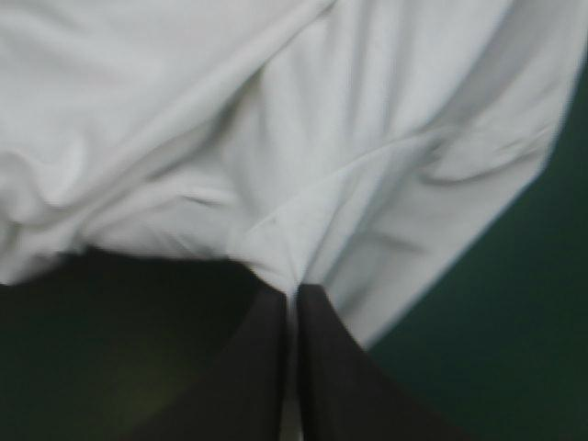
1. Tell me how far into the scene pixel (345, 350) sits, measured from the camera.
Maybe 84 mm.
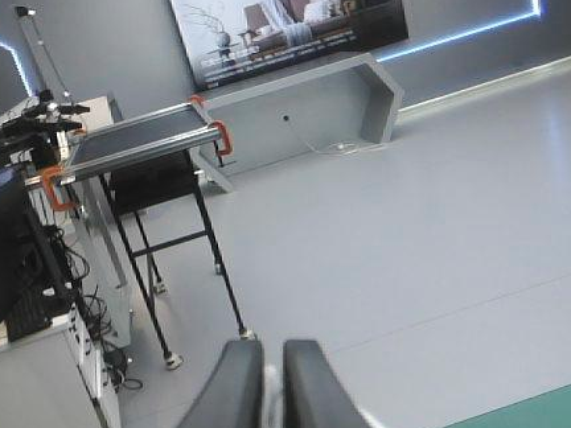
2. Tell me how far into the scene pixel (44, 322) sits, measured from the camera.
Maybe 2158 mm.
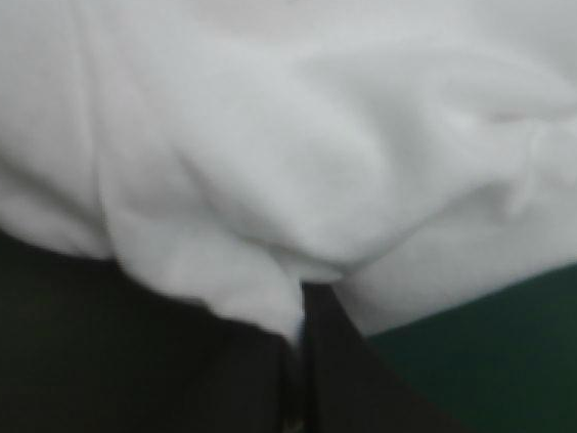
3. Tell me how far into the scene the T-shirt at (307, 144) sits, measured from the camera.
Maybe 108 mm.
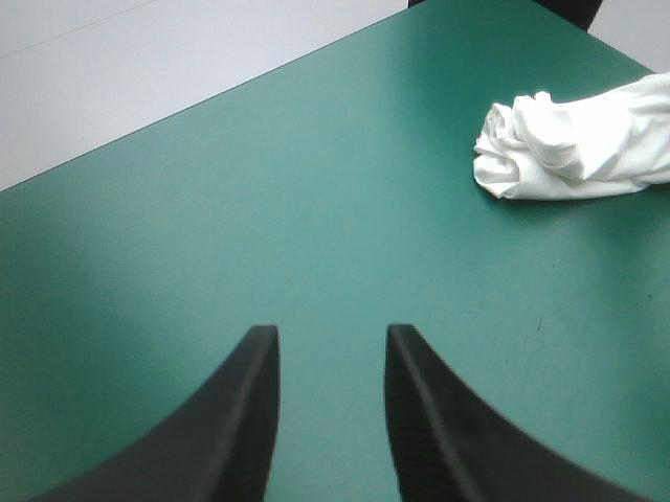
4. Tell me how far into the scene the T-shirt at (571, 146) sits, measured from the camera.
Maybe 566 mm.
